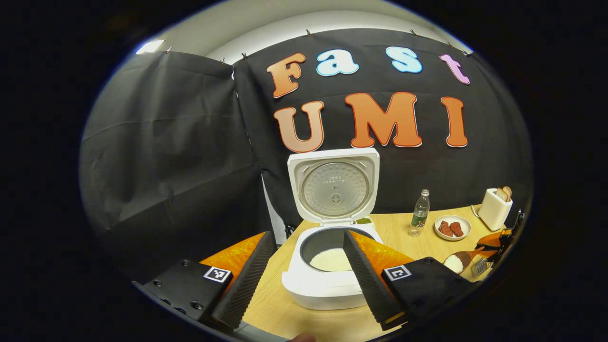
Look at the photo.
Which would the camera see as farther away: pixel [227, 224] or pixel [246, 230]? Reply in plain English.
Pixel [246, 230] is the more distant one.
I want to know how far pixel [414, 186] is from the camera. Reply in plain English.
That's 23.3 inches.
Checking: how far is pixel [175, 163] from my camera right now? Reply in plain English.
About 18.8 inches from the camera.
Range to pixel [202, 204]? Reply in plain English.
Roughly 23.0 inches from the viewpoint.
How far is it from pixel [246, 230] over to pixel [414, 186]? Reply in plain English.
roughly 40.0 inches
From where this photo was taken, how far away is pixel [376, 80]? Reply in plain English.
20.9 inches from the camera.
